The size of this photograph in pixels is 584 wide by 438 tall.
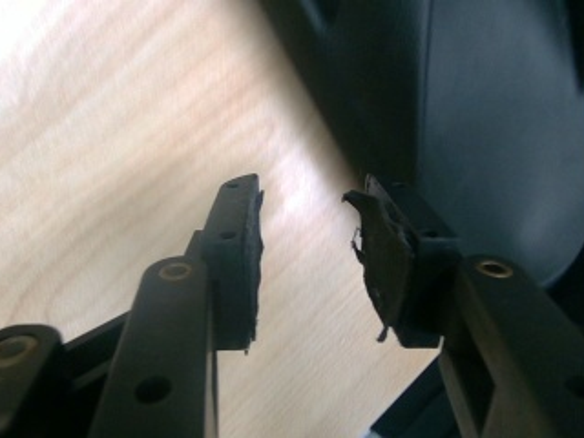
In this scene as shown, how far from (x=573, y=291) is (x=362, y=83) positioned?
0.568ft

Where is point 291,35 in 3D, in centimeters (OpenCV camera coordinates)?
(0.0, -6.4, 13.9)

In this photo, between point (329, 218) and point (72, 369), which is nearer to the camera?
point (72, 369)

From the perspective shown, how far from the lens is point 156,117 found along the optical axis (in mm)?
133

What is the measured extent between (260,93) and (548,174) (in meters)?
0.121

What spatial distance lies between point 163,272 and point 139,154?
71 millimetres

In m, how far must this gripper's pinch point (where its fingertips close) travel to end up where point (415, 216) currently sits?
0.032

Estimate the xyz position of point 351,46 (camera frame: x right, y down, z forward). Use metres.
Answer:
(0.016, -0.048, 0.110)

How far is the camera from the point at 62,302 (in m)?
0.134

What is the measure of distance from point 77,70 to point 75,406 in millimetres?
105

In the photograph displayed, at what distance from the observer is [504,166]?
14.4 cm

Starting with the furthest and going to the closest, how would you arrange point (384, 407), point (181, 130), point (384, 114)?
point (384, 407) → point (181, 130) → point (384, 114)

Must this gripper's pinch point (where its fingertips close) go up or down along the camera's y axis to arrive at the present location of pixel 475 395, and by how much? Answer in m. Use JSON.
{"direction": "down", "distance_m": 0.035}

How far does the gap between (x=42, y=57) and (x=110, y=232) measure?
0.059 m

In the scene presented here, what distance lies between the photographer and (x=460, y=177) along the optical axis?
13.4cm

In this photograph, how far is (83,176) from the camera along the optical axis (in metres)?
0.130

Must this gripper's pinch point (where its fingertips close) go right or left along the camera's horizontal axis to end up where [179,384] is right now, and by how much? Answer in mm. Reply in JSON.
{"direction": "left", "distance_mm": 18}

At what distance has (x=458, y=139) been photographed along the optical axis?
13.1 cm

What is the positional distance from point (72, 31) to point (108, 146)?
0.037 meters

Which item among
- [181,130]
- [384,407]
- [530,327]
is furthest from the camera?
[384,407]

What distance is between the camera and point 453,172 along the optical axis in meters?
0.133

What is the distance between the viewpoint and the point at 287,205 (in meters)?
0.150

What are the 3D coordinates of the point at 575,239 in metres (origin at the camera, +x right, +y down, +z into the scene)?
(0.124, 0.009, 0.174)

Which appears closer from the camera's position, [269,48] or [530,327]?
[530,327]

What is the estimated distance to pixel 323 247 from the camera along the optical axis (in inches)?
6.18

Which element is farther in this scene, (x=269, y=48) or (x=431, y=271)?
(x=269, y=48)

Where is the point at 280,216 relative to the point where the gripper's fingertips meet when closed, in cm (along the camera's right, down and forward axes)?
(-0.8, 0.4, 4.2)
